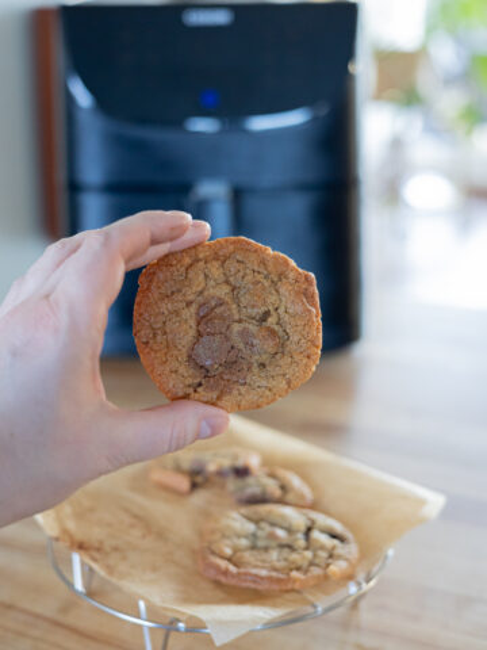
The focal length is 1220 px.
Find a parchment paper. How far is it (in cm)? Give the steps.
Location: (172, 526)
Opposite edges: (50, 534), (440, 501)
Apparent size = √((440 − 50)² + (534 − 501)²) = 391 px
Physical size ≈ 21.2 cm
Distance = focal length × physical size / apparent size = 1220 × 21.2 / 391 = 66.1 cm
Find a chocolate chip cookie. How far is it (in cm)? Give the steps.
Location: (227, 324)
Opposite edges: (134, 314), (319, 333)
Apparent size = √((319 − 134)² + (333 − 314)²) = 186 px
Physical size ≈ 8.8 cm
Distance = focal length × physical size / apparent size = 1220 × 8.8 / 186 = 57.7 cm
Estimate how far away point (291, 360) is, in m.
0.58
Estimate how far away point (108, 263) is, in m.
0.52
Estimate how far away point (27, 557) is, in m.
0.70
